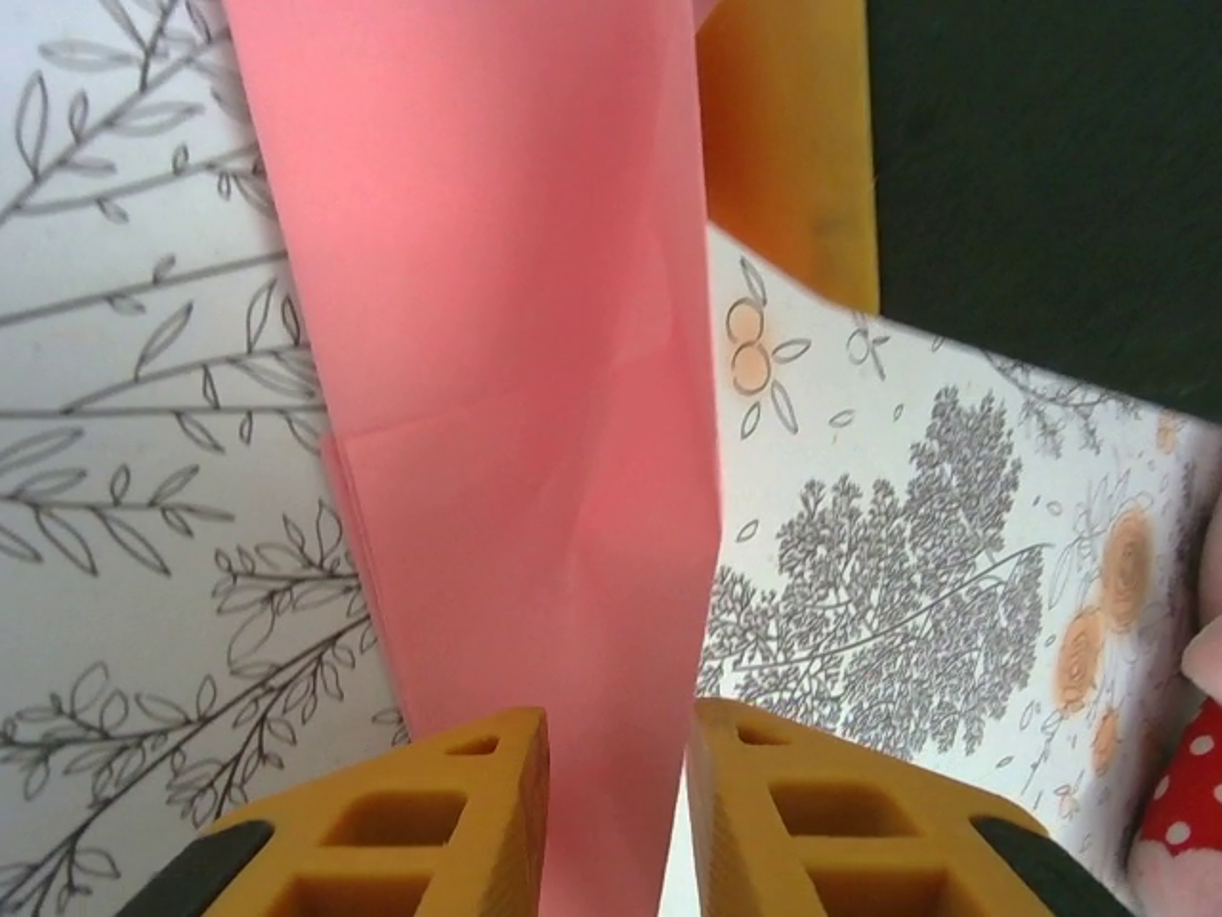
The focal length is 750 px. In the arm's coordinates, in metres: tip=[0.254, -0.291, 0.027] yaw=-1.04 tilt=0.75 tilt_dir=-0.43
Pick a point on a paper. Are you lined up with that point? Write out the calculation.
Paper: pixel (516, 383)
Going straight down, the gripper lands at: (559, 708)
Offset right in the image ≈ -0.005 m
Offset up in the image ≈ 0.045 m
Image right, in the arm's axes = (cos(yaw), sin(yaw)) = (cos(-1.04), sin(-1.04)) = (0.506, -0.862)
Image up, in the arm's axes = (-sin(yaw), cos(yaw)) = (0.862, 0.506)
Move = offset right × image right + offset up × image up = -0.005 × (0.506, -0.862) + 0.045 × (0.862, 0.506) = (0.036, 0.027) m
New position = tip + move = (0.254, -0.291) + (0.036, 0.027) = (0.290, -0.264) m
Distance to move = √(0.036² + 0.027²) = 0.045 m
Lined up (within 0.02 m)? 0.045 ≥ 0.02, so no
